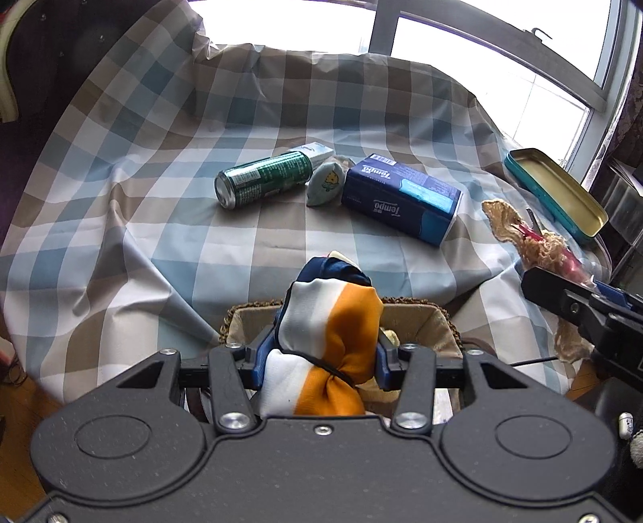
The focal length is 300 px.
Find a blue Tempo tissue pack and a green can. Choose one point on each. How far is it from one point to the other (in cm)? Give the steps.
Blue Tempo tissue pack: pixel (406, 197), depth: about 37.5 cm
Green can: pixel (265, 179), depth: about 38.8 cm
Difference across the image: about 18.8 cm
Depth difference = 38.8 - 37.5 = 1.3 cm
Straight-line distance = sqrt(difference across the image^2 + depth difference^2) = sqrt(18.8^2 + 1.3^2) = 18.8 cm
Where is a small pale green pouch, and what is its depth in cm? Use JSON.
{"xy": [326, 183], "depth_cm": 39.4}
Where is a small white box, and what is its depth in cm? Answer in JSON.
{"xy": [318, 151], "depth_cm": 50.0}
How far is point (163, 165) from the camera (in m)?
0.467
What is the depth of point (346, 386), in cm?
11.0
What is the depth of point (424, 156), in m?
0.641
